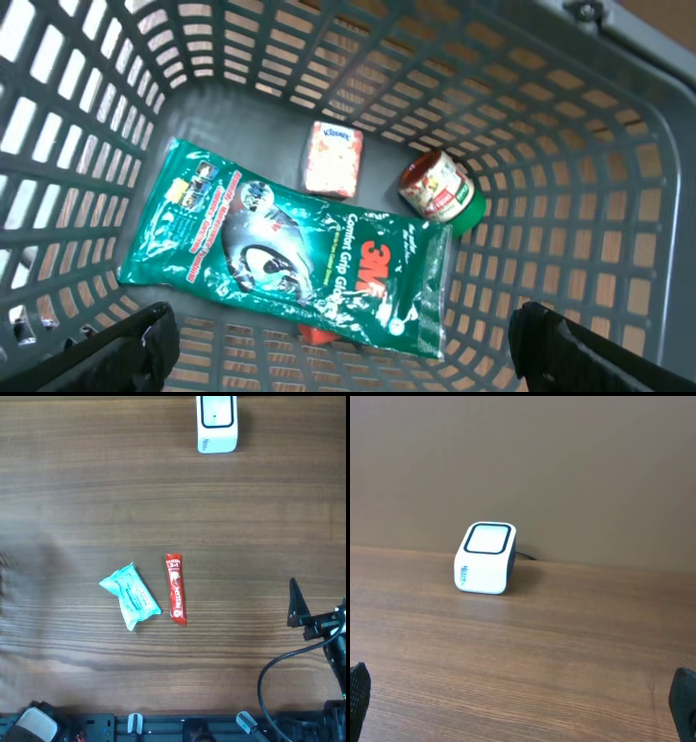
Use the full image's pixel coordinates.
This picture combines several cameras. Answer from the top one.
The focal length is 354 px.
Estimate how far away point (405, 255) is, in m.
0.359
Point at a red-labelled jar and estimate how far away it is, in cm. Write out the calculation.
Location: (437, 190)
Edge pixels: (422, 215), (464, 173)
Size in the image = sqrt((464 - 422)^2 + (215 - 173)^2) = 59 px
True size ≈ 6.2 cm
Distance from the camera = focal length * true size / size in the image = 354 * 6.2 / 59 = 37.2 cm
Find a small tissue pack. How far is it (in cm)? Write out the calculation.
Location: (331, 158)
Edge pixels: (325, 196), (337, 125)
Size in the image = sqrt((337 - 325)^2 + (196 - 125)^2) = 72 px
True size ≈ 7.5 cm
Distance from the camera = focal length * true size / size in the image = 354 * 7.5 / 72 = 36.9 cm
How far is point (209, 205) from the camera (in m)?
0.334
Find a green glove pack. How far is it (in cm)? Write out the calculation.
Location: (294, 256)
Edge pixels: (144, 210), (442, 284)
Size in the image = sqrt((442 - 144)^2 + (284 - 210)^2) = 307 px
True size ≈ 29.2 cm
Distance from the camera = focal length * true size / size in the image = 354 * 29.2 / 307 = 33.7 cm
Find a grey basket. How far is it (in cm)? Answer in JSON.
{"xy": [566, 129], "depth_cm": 30.2}
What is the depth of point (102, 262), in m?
0.287
